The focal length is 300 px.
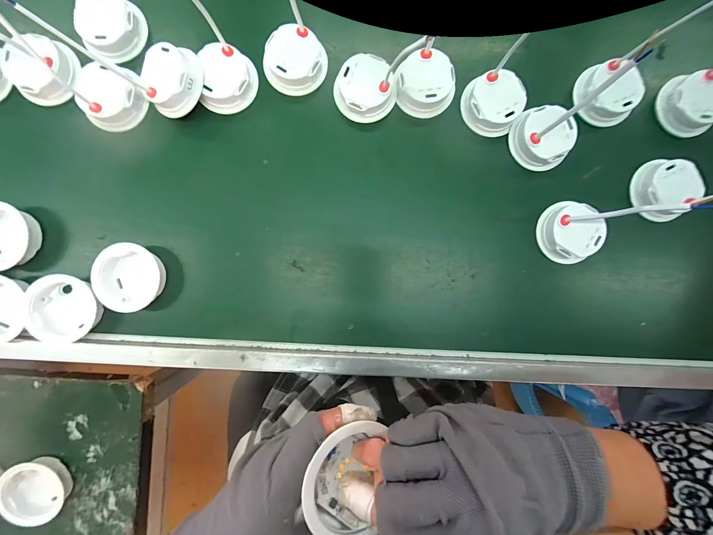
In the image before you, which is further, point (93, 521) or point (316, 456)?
point (93, 521)

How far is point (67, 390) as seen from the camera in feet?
1.204

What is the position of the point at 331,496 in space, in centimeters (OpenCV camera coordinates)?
(-1.6, 14.6, 19.2)

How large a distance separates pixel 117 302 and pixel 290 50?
0.335 meters

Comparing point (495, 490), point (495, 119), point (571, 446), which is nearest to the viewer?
point (495, 490)

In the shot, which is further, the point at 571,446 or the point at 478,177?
the point at 478,177

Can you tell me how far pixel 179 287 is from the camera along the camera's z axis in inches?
14.13

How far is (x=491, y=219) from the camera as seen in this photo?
37.7 cm

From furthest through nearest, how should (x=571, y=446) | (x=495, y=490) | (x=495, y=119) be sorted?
1. (x=495, y=119)
2. (x=571, y=446)
3. (x=495, y=490)

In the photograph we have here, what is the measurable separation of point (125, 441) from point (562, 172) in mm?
620

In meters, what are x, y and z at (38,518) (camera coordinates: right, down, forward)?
(-0.362, 0.285, 0.343)

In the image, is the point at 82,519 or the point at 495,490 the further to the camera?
the point at 82,519

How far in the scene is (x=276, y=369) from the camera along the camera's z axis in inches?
13.40

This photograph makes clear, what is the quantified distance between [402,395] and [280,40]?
43.5 cm

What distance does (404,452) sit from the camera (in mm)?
167

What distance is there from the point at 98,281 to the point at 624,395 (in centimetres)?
91.6

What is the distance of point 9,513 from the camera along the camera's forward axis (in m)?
0.340

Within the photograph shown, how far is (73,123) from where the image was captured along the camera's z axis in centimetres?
35.8

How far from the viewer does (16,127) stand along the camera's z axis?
36.4cm

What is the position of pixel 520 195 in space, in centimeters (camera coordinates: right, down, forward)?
(20.1, -8.8, 36.9)

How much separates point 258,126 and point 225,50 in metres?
0.078

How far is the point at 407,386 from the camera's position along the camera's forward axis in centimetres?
38.6

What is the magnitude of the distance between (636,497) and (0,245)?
619mm
